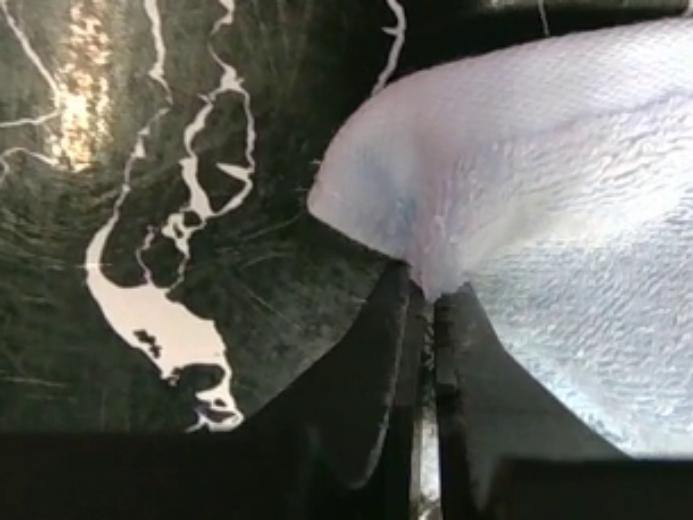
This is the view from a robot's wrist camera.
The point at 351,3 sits 13.0 centimetres from the camera.
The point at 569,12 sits 13.1 centimetres from the camera.
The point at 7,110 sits 14.0 centimetres from the camera.
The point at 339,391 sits 9.6 centimetres from the camera.
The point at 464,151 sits 14.0 centimetres from the camera.
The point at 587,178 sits 14.3 centimetres from the camera.
